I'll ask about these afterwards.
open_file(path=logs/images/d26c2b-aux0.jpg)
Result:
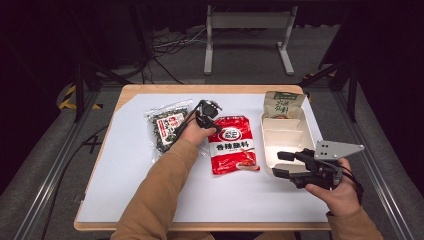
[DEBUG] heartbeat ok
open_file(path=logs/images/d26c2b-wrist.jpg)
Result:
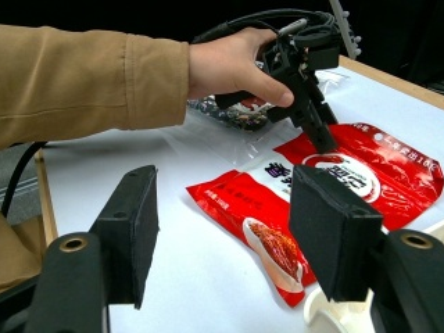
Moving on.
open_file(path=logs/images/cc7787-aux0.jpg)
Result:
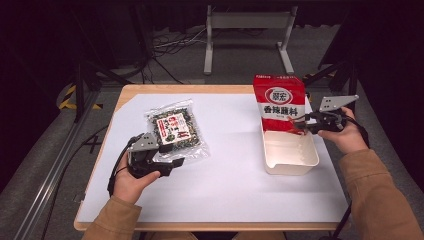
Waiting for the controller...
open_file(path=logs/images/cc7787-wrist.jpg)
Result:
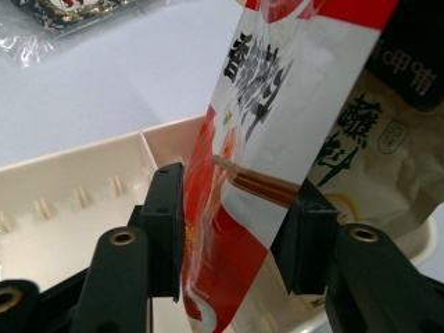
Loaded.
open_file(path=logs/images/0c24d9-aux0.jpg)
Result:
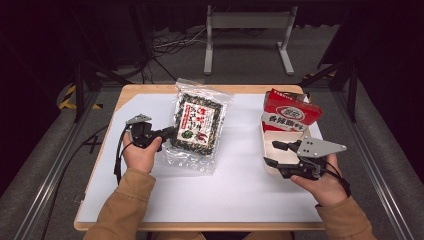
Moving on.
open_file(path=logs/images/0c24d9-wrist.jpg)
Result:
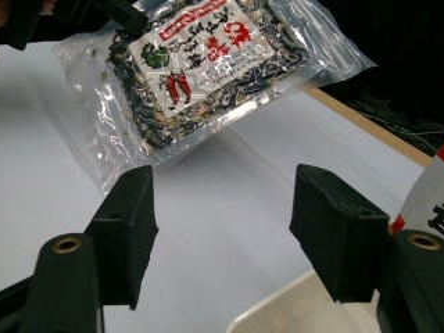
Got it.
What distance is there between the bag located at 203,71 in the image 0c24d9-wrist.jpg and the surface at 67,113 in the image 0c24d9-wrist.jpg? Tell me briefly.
Somewhere around 0.188 metres.
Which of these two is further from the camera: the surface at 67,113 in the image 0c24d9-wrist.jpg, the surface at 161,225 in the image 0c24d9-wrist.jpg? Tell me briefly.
The surface at 67,113 in the image 0c24d9-wrist.jpg, by depth.
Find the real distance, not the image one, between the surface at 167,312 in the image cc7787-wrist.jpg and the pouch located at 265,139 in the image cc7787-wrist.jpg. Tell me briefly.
Straight line: 0.153 metres.
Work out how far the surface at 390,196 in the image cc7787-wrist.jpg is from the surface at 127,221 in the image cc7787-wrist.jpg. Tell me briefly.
Straight line: 0.160 metres.
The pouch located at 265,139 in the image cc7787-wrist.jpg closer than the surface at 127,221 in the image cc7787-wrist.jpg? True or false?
True.
